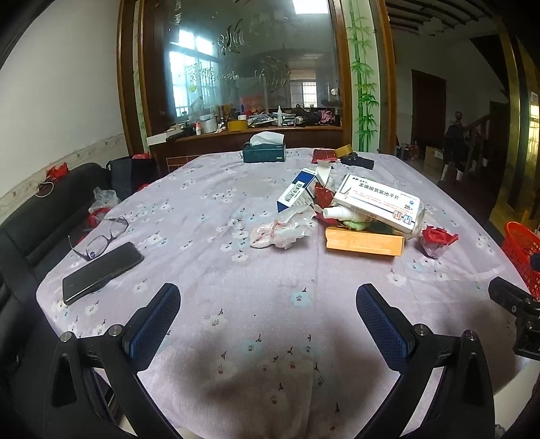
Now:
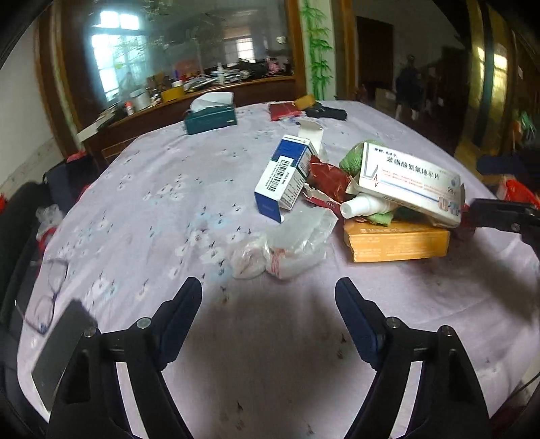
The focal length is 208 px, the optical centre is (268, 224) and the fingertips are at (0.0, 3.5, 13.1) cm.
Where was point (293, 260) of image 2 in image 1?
[283, 227]
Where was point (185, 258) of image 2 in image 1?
[221, 232]
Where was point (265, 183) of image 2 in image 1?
[284, 196]
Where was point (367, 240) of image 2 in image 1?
[337, 234]
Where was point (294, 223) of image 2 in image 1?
[287, 210]
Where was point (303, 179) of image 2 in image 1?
[311, 198]
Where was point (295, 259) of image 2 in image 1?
[283, 229]
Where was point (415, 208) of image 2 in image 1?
[374, 217]
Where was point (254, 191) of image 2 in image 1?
[277, 201]
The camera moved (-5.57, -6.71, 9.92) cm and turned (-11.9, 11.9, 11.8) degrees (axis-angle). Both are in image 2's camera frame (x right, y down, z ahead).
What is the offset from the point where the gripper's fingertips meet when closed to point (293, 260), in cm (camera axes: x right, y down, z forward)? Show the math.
Match in image 1: (283, 227)
Lens distortion: small
Corrected for the turn = (283, 227) rotated by (11.9, -11.9, -11.8) degrees = (235, 185)
Parallax in y = 185 − 260 = -75 px
Pixels from centre = 185 − 224 = -39 px
Depth = (focal length × move down − pixels from centre × move ahead) ÷ parallax = (208 × (-6.71) − (-39) × 9.92) ÷ (-75) = (-1395.68 − (-386.88)) ÷ (-75) = -1008.8 ÷ (-75) = 13.5 cm
Right of the camera = (x − centre x) × depth ÷ focal length = (293 − 268) × 13.5 ÷ 208 = 1.6 cm
Down from the camera = (y − centre y) × depth ÷ focal length = (260 − 224) × 13.5 ÷ 208 = 2.3 cm
From the fingertips = (right, down, depth) − fingertips = (1.6, 2.3, 13.5) − (0.0, 3.5, 13.1) = (1.6, -1.2, 0.4) cm
Would closing now pinch that exact spot? maybe
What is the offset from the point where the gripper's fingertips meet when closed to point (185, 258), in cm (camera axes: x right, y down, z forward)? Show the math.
Match in image 1: (221, 232)
Lens distortion: small
Corrected for the turn = (221, 232) rotated by (11.9, -11.9, -11.8) degrees = (170, 203)
Parallax in y = 203 − 258 = -55 px
Pixels from centre = 203 − 224 = -21 px
Depth = (focal length × move down − pixels from centre × move ahead) ÷ parallax = (208 × (-6.71) − (-21) × 9.92) ÷ (-55) = (-1395.68 − (-208.32)) ÷ (-55) = -1187.36 ÷ (-55) = 21.6 cm
Right of the camera ≈ -9.3 cm
Down from the camera ≈ 3.7 cm
From the fingertips = (right, down, depth) − fingertips = (-9.3, 3.7, 21.6) − (0.0, 3.5, 13.1) = (-9.3, 0.2, 8.5) cm
Would closing now pinch that exact spot? no
